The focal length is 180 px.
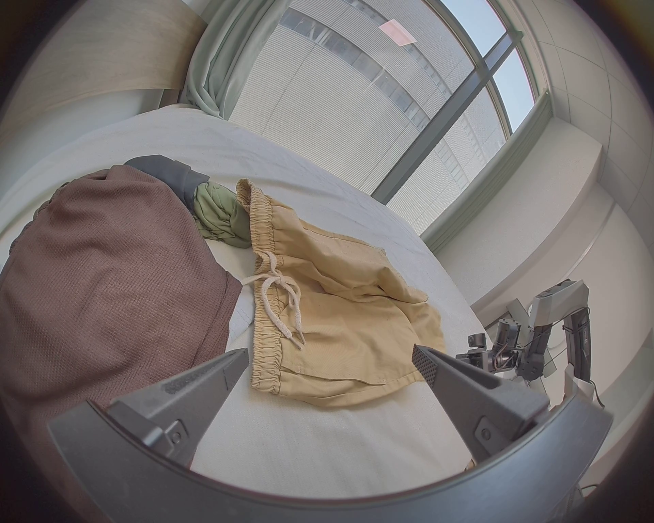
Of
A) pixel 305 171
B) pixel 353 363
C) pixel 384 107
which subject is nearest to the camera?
pixel 353 363

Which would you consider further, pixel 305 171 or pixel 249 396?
pixel 305 171

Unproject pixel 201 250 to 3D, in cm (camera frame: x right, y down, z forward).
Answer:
(-14.0, -1.3, 17.3)

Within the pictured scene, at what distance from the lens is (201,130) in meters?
0.469

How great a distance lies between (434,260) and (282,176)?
1090mm

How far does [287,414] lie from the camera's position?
14.0 centimetres

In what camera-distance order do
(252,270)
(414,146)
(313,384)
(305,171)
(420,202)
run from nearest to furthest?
(313,384) < (252,270) < (305,171) < (414,146) < (420,202)

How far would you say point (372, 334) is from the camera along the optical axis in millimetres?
278

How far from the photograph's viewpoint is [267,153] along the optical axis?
647 millimetres

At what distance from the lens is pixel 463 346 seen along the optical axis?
0.468 m

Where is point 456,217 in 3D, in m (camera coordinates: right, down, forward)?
(1.393, -0.481, 1.607)

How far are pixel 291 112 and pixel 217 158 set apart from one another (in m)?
0.848

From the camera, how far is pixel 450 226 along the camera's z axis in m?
1.695

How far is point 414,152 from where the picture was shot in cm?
121.7

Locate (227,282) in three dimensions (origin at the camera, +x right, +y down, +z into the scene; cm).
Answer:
(-11.2, 2.3, 18.2)

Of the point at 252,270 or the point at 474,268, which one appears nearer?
the point at 252,270

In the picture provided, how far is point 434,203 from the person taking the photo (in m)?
1.607

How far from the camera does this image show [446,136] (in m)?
1.110

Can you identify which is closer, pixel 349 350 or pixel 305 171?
pixel 349 350

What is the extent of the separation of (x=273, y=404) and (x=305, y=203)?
0.462 m

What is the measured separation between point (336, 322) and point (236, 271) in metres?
0.161

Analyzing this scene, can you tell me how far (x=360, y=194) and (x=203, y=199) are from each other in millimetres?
1096

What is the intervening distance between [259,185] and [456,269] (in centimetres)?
216.6
